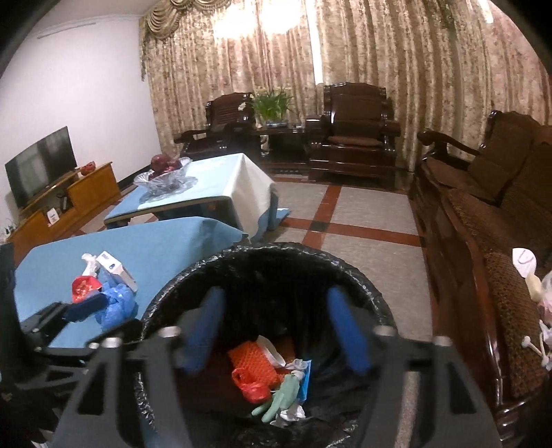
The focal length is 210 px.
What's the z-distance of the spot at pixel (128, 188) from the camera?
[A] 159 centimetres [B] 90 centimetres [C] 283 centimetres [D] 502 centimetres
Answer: [C]
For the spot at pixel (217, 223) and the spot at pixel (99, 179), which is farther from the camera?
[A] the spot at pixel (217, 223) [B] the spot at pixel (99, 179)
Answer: [B]
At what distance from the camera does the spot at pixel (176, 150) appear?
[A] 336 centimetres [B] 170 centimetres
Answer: [A]
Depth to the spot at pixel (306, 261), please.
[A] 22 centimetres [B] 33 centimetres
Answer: [B]
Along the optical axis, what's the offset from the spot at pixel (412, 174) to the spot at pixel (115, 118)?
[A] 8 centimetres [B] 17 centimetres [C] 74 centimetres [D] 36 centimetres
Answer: [D]
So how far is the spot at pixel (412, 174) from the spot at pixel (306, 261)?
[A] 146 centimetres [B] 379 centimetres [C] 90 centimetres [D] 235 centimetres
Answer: [D]
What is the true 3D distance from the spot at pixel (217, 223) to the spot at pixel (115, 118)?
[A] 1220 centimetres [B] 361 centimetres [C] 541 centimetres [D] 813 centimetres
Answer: [B]
